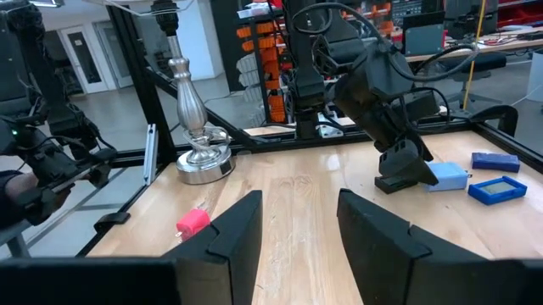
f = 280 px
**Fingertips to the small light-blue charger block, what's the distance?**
15 in

